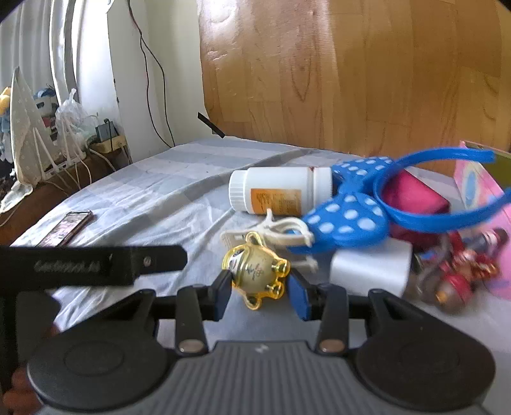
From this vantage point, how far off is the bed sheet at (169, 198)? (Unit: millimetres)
Depth: 304mm.

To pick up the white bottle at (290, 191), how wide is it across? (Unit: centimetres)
roughly 5cm

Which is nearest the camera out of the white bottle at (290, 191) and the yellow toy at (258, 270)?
The yellow toy, I think.

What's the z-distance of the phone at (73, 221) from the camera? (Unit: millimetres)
306mm, roughly.

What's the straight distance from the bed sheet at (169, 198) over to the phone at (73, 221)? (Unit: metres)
Estimated: 0.19m.

